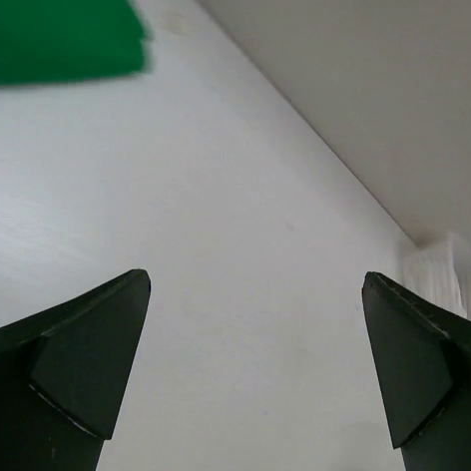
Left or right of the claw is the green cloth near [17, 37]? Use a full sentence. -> Relative to the gripper, the green cloth near [17, 37] is on the left.
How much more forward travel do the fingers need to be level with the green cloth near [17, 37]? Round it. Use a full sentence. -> In the pointing direction, the distance still to close between the jaws and the green cloth near [17, 37] is 0.19 m.
